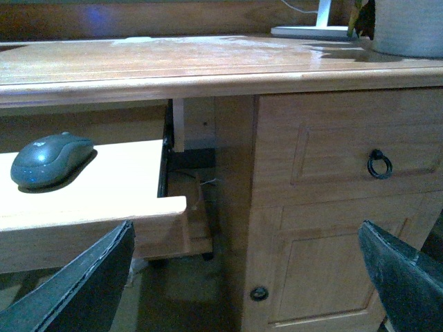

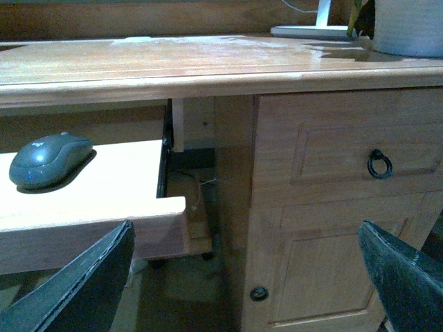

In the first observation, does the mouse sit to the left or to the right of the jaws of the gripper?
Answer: left
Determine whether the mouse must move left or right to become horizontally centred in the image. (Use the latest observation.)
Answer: right
